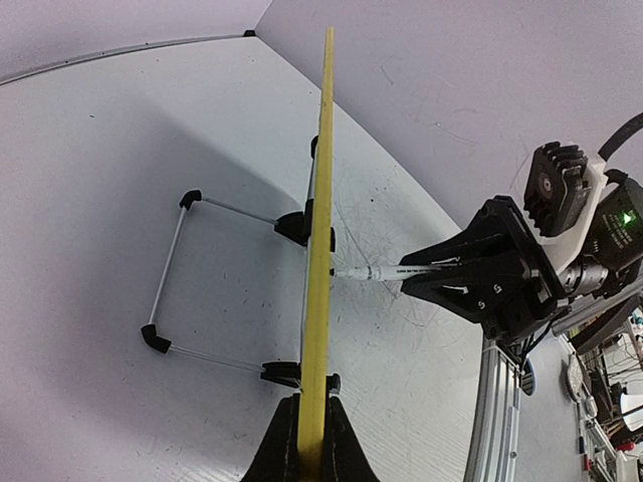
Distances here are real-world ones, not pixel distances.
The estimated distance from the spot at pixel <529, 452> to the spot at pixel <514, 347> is 19 centimeters.
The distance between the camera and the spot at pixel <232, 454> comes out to 22 centimeters.
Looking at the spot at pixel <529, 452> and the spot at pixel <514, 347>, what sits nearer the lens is the spot at pixel <529, 452>.
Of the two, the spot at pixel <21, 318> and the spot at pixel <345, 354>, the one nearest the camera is the spot at pixel <21, 318>.
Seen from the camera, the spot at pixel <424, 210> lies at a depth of 63 centimeters.
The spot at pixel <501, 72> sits 53 centimeters from the camera.
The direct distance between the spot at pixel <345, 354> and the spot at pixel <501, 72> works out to 58 centimeters.
